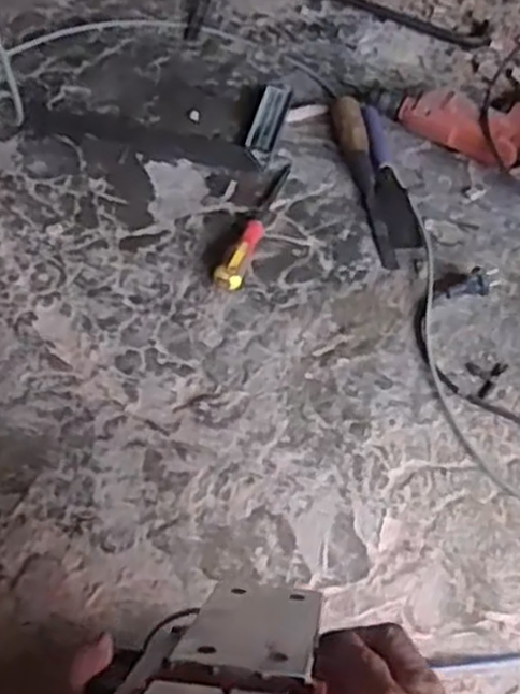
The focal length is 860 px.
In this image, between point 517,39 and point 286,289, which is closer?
point 286,289

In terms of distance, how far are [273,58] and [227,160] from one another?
0.774 feet

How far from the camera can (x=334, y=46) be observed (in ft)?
4.270

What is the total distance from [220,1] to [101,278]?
0.582 m

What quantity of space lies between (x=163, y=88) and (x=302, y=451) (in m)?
0.618

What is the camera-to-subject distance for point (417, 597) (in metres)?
0.787

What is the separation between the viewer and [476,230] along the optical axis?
1.078m

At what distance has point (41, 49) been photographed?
1.286 m

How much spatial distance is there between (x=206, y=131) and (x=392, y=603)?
0.685 meters

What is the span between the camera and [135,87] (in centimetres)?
123.2

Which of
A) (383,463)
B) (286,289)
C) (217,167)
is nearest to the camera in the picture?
(383,463)

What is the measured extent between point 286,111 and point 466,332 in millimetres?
425

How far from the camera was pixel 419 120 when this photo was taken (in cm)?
114.6

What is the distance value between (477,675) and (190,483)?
321mm

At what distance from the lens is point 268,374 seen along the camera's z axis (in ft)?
3.063

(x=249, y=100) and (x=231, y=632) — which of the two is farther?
(x=249, y=100)

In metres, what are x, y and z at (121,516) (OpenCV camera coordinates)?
(-0.131, 0.161, 0.827)

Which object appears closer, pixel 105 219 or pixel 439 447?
pixel 439 447

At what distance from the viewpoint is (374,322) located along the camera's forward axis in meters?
0.978

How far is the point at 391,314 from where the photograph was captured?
0.984m

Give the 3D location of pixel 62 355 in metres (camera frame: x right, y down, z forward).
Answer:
(-0.213, 0.009, 0.949)

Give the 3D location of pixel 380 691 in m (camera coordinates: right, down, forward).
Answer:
(0.064, 0.184, 0.453)

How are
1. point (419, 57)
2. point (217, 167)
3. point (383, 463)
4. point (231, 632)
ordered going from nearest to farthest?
1. point (231, 632)
2. point (383, 463)
3. point (217, 167)
4. point (419, 57)
